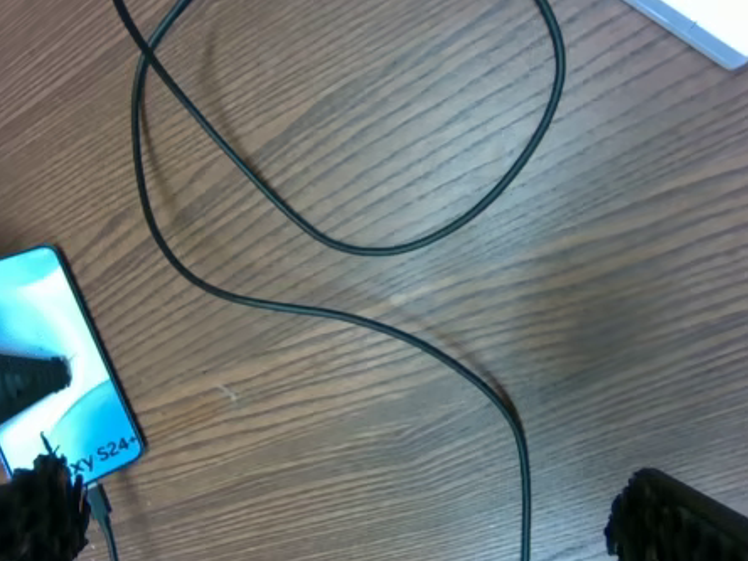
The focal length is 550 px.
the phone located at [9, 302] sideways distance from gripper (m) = left 0.250
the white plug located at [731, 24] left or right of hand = right
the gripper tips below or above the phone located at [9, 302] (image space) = below
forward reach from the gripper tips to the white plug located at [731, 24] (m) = 0.185
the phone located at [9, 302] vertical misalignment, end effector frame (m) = down 0.092
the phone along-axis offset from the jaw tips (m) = 0.271
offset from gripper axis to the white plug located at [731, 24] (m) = right 0.155, then up 0.080
